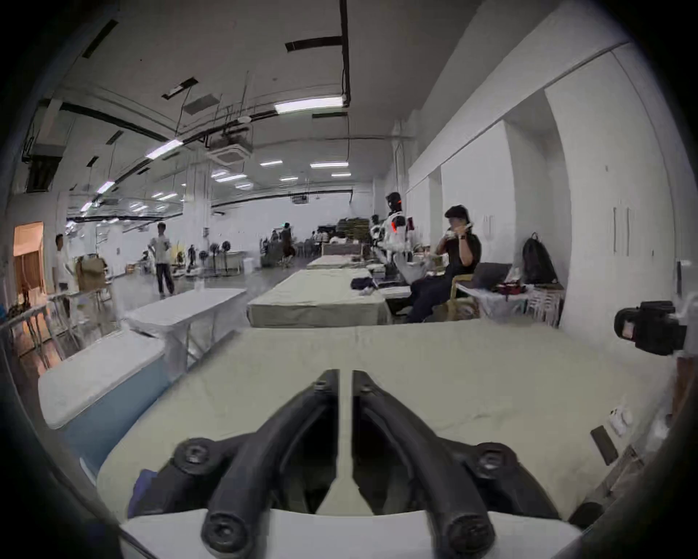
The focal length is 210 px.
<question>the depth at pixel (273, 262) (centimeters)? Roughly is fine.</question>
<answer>725 cm</answer>
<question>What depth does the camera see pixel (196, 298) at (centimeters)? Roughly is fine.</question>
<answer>90 cm</answer>
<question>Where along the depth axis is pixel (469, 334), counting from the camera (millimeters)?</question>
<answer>961 mm</answer>
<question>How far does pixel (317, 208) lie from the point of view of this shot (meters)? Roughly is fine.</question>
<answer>7.62 m</answer>
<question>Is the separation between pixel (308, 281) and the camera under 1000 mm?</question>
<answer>Nope</answer>
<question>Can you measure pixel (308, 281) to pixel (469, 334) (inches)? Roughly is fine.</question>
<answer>74 in</answer>
